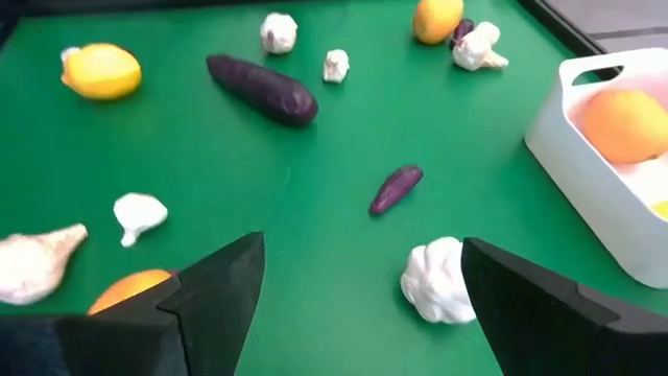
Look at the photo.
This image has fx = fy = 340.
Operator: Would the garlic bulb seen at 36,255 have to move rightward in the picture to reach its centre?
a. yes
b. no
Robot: a.
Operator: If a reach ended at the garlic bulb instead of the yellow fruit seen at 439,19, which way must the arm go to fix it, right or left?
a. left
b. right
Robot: b.
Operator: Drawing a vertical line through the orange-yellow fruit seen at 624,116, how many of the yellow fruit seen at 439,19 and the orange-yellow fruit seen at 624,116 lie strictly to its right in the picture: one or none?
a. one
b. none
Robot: b.
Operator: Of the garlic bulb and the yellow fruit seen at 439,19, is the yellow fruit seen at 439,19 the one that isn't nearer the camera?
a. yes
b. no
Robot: a.
